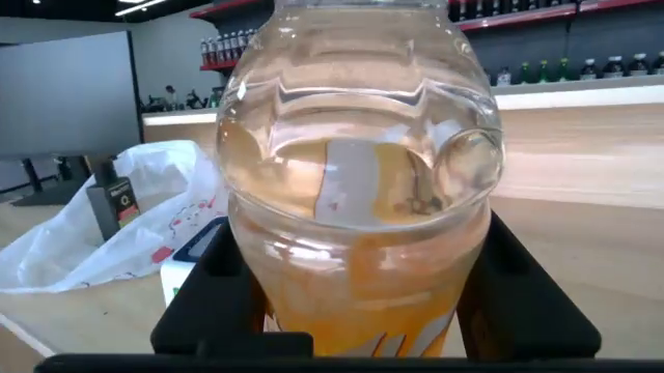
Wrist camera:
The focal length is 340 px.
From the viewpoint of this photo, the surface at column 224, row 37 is 213.2 cm away.
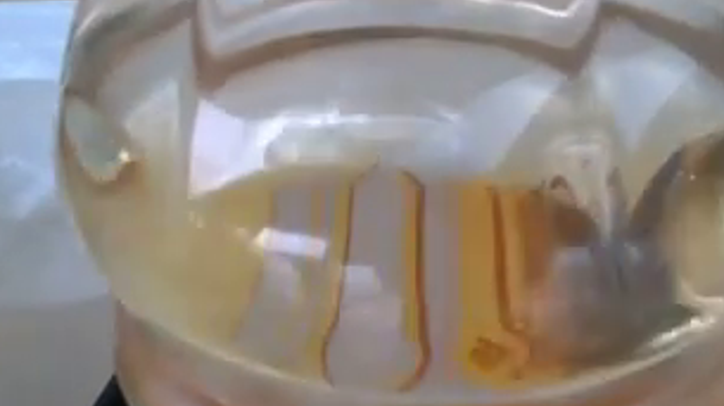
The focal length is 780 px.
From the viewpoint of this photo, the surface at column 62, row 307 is 24.0 cm away.
